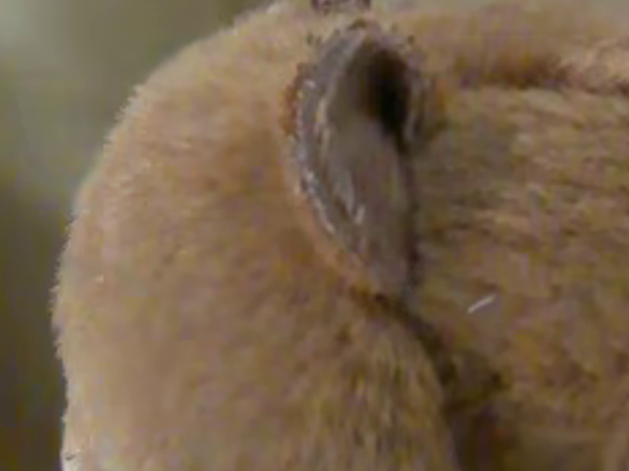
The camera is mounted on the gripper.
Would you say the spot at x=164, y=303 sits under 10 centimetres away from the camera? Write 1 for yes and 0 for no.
1
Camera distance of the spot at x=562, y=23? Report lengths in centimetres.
Approximately 7.6 centimetres
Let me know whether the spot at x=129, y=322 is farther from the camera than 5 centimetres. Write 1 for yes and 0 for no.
1
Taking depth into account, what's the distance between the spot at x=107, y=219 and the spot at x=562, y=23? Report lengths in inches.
Approximately 1.7 inches
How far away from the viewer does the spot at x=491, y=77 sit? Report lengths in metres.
Approximately 0.074 metres
